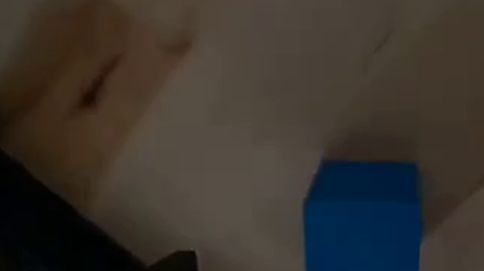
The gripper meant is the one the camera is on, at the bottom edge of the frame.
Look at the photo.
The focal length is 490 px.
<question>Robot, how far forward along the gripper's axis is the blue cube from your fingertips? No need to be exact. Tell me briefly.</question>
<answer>1 cm in the pointing direction.</answer>
